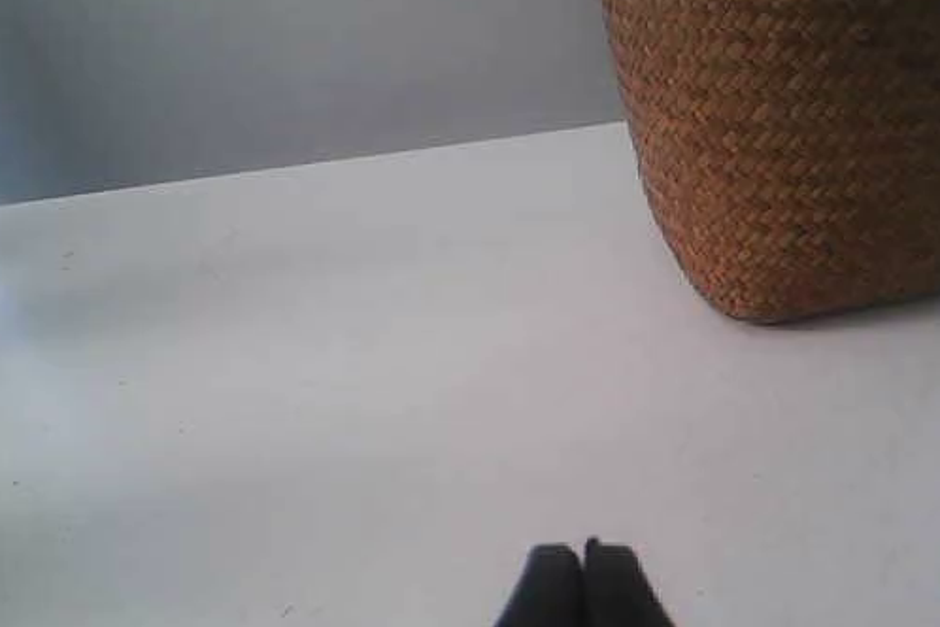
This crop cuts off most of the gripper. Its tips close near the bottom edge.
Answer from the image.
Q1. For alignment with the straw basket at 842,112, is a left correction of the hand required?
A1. No.

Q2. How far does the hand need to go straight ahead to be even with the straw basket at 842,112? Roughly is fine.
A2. 29 centimetres in the pointing direction.

